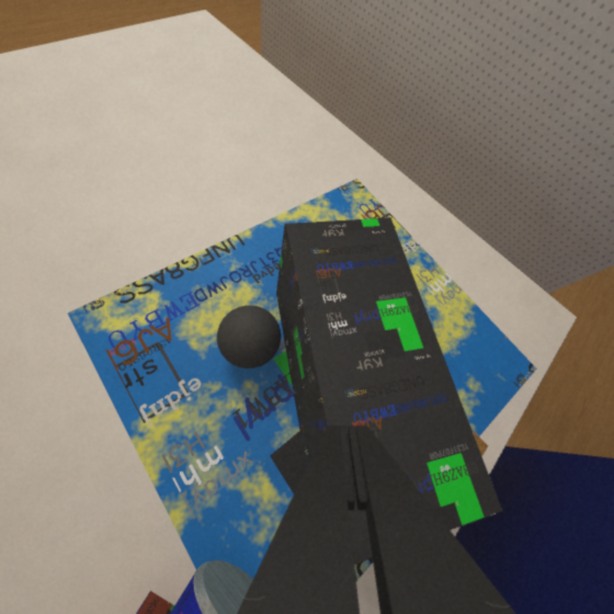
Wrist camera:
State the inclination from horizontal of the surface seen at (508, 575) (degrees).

90

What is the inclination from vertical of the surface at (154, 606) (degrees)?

0

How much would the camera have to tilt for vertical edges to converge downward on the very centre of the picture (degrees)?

24

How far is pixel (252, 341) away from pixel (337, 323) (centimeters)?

10

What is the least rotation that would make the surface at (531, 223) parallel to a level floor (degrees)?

90

